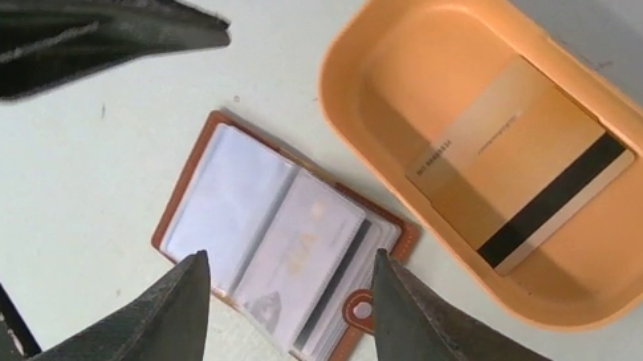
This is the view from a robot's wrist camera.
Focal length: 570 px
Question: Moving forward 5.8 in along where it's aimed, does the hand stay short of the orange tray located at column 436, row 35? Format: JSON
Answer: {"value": true}

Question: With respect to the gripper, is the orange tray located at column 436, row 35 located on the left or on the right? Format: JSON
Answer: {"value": "right"}

